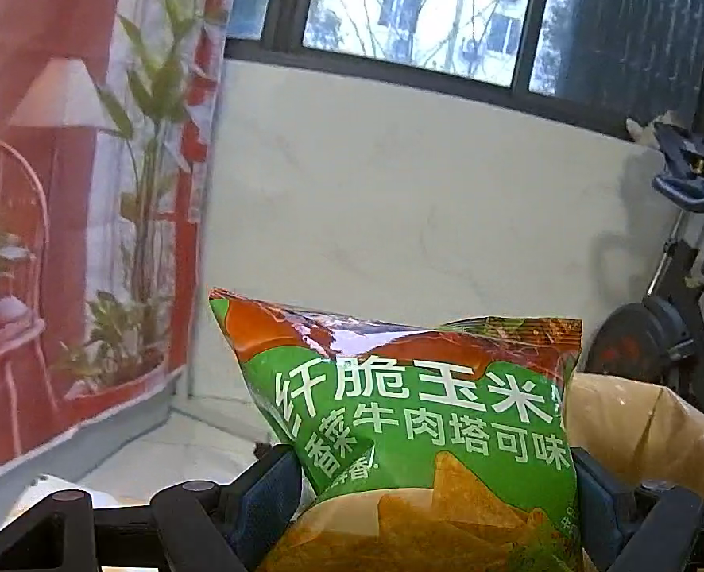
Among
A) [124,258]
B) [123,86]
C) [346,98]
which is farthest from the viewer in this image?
[346,98]

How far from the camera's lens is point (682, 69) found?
5.901 ft

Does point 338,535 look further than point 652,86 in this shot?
No

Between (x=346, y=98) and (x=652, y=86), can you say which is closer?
(x=346, y=98)

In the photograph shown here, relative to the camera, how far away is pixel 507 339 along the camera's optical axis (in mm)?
149

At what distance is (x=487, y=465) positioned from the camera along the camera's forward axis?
4.59 inches

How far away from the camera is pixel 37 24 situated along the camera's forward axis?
32.58 inches

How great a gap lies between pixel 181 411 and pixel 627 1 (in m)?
1.965

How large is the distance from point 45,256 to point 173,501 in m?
1.053

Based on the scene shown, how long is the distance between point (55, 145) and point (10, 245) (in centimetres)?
19.1

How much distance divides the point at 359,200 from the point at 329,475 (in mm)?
1582

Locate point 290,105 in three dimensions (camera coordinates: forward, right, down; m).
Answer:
(1.595, -0.179, -0.501)

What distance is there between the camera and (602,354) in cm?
170.1

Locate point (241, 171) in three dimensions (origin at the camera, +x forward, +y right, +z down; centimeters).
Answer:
(162.5, -31.4, -32.1)

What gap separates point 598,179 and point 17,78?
1592 mm

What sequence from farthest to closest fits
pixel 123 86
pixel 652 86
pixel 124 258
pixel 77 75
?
pixel 652 86 > pixel 124 258 > pixel 123 86 > pixel 77 75

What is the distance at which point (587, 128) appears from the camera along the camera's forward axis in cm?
175.3

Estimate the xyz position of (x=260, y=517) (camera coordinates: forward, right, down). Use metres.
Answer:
(0.110, -0.019, 0.045)

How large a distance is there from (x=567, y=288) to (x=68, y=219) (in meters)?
1.452

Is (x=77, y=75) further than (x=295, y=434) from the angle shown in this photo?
Yes

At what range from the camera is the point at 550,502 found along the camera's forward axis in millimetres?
113

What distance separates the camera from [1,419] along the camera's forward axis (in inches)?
37.02

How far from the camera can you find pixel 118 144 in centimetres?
111.4
